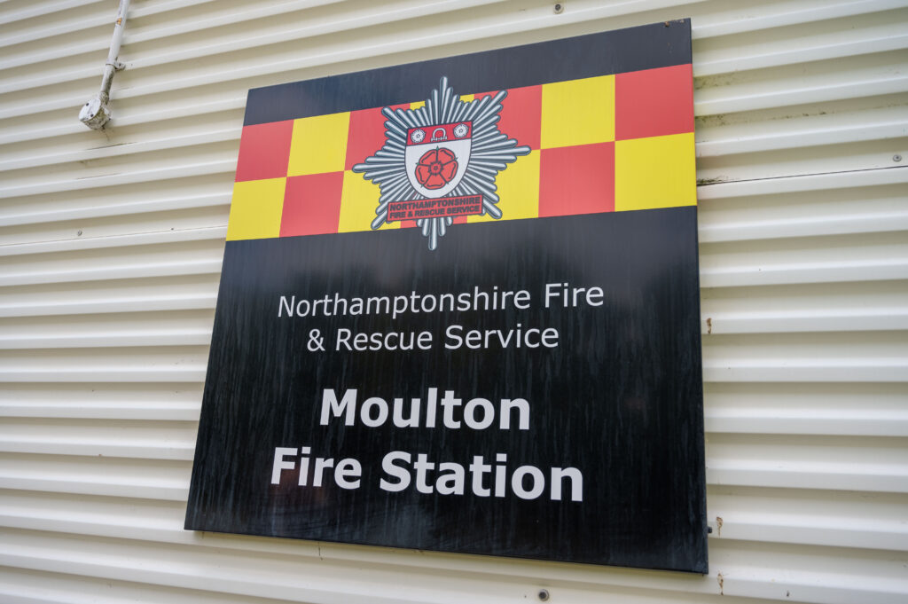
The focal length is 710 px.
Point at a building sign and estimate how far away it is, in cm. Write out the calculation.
Position in the image: (467, 311)
Edges: (317, 538), (649, 26)
Apparent span = sqrt((649 - 317)^2 + (538 - 26)^2) = 610 px
Physical span ≈ 145.0 cm
Distance = focal length * physical span / apparent span = 710 * 145.0 / 610 = 168.8 cm
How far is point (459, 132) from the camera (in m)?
1.812
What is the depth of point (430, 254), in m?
1.745
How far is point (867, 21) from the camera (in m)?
1.630
